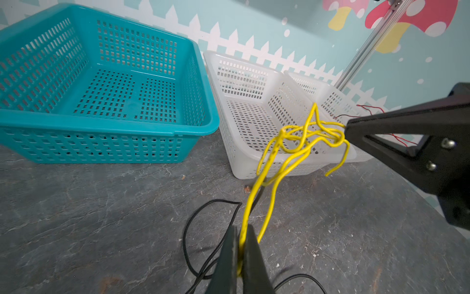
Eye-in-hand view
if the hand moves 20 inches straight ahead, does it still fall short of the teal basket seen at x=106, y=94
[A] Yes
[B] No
[B] No
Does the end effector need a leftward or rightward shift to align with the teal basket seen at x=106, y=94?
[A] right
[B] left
[B] left
